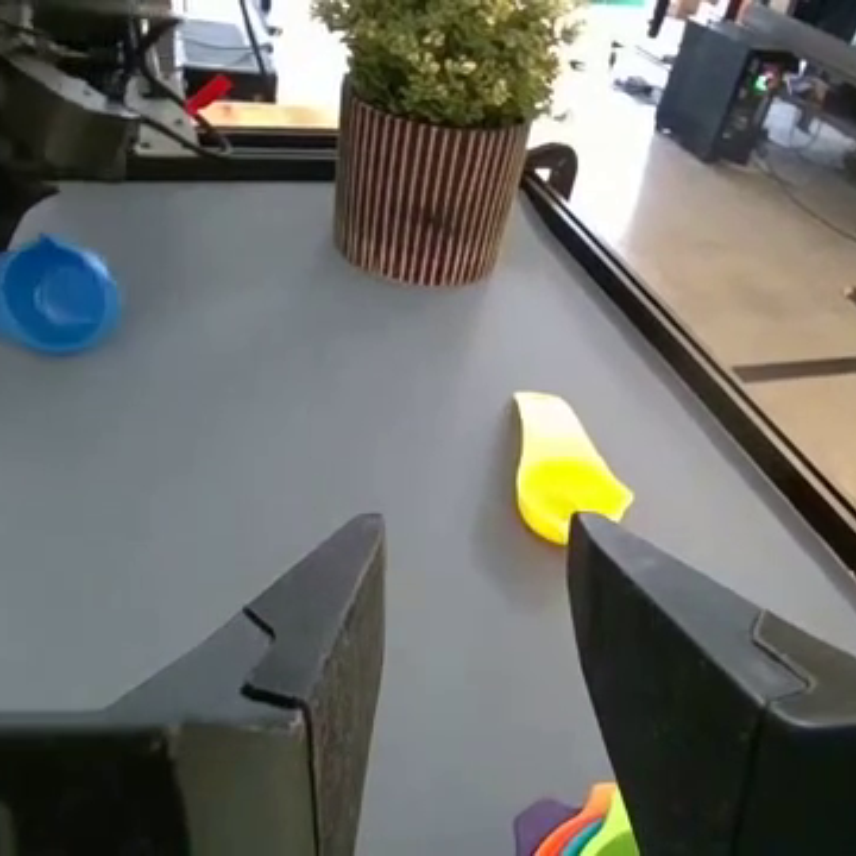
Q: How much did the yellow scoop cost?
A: The photo can't show what the yellow scoop cost.
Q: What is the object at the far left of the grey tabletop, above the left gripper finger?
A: A blue plastic measuring cup or scoop
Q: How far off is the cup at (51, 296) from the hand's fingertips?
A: 400 millimetres
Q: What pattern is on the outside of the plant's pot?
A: The pot has vertical stripes, alternating dark and light.
